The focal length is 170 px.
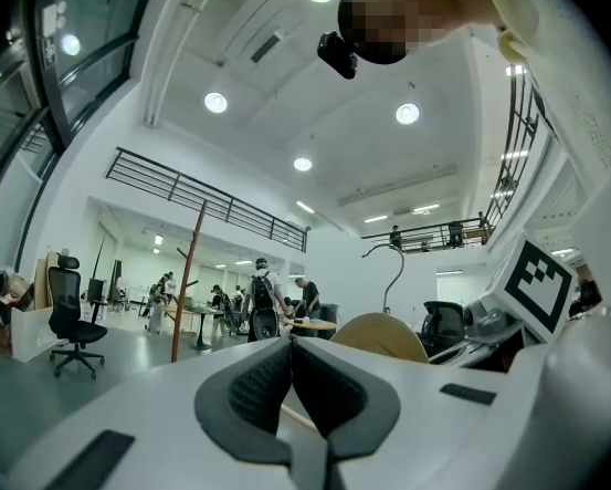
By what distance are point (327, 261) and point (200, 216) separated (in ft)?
15.442

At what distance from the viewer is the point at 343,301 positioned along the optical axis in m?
4.669

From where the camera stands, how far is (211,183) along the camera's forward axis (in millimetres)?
4203

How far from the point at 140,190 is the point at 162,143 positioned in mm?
1588

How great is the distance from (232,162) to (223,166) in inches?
14.46

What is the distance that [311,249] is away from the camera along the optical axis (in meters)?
6.116

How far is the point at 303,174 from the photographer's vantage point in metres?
6.509

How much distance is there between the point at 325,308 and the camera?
4.360 metres

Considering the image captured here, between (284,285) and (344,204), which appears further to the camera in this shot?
(344,204)

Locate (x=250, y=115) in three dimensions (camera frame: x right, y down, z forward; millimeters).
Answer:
(-1560, -3895, 4180)

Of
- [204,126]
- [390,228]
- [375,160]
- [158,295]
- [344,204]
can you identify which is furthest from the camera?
[390,228]

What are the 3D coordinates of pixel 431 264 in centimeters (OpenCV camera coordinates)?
(322.5, 45.9, 375.6)

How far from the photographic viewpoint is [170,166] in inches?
132.38

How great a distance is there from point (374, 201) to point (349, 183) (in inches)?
71.05

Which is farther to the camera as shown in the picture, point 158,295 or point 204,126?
point 204,126

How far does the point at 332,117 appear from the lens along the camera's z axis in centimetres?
442.0

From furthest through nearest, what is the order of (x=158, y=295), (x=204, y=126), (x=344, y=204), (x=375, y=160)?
(x=344, y=204), (x=375, y=160), (x=204, y=126), (x=158, y=295)

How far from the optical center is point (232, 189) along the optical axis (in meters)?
4.697

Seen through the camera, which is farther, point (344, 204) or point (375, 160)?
point (344, 204)

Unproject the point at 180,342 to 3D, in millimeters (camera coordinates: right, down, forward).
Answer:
(-2587, 2015, 2602)

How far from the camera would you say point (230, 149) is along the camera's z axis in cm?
456.2

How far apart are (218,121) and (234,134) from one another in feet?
2.252

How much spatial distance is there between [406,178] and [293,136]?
15.849 feet
